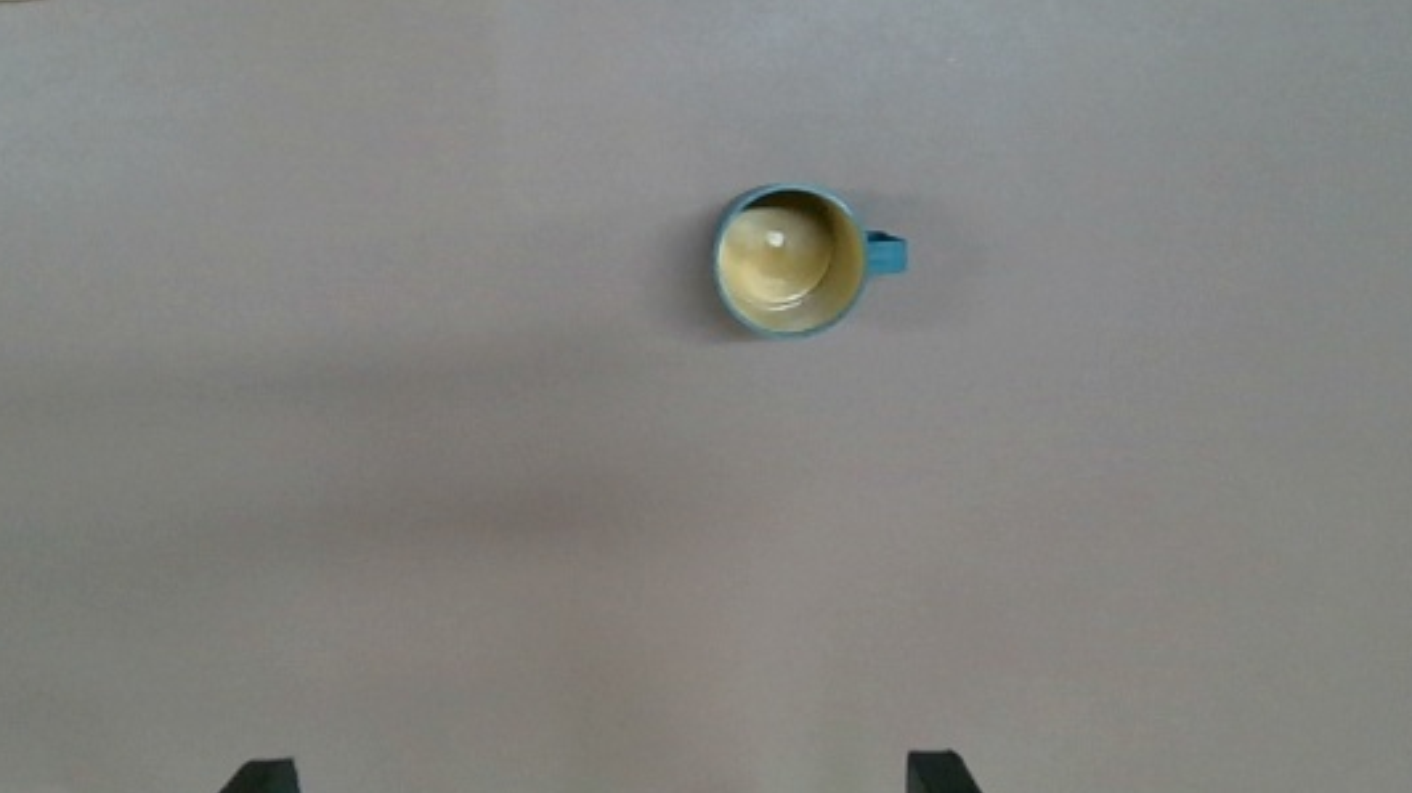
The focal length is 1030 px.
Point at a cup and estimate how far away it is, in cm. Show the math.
Location: (800, 261)
Edge pixels: (728, 306), (851, 209)
Apparent size = sqrt((851 - 728)^2 + (306 - 209)^2) = 157 px
Physical size: about 9.5 cm
Depth = focal length * physical size / apparent size = 1030 * 9.5 / 157 = 62.3 cm
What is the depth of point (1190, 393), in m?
0.649
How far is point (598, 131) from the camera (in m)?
0.618
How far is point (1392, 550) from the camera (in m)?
0.671
